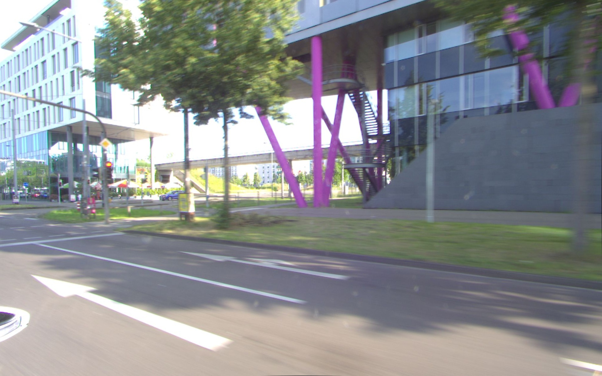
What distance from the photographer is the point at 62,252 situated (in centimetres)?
812

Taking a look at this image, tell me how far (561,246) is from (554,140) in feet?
32.1

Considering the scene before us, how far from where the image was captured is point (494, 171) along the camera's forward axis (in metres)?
16.2

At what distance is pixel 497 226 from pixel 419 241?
4.25 meters

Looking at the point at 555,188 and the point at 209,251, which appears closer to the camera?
the point at 209,251

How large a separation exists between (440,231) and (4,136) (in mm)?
80853

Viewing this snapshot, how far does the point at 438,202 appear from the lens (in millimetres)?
17760

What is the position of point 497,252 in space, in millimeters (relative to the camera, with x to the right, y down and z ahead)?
(4650, 1346, 7296)

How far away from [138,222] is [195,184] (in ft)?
194

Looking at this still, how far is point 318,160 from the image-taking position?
2213 cm

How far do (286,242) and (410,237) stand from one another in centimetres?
387

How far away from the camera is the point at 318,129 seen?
72.5ft

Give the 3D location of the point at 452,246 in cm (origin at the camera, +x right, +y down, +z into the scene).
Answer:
(400, 134, 813)

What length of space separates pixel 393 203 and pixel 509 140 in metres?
6.84

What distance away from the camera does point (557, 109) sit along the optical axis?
14.8 meters

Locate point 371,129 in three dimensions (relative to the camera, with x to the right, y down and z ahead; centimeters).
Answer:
(660, -578, 2900)

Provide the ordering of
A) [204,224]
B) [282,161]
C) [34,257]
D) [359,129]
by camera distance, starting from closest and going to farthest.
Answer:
[34,257], [204,224], [282,161], [359,129]

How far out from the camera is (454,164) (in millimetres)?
17231

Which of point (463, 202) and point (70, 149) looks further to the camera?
point (70, 149)

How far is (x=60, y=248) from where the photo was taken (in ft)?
28.8

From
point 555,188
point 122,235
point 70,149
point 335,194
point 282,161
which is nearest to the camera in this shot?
point 122,235

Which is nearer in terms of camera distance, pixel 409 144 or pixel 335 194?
pixel 409 144

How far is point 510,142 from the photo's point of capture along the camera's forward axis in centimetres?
1580
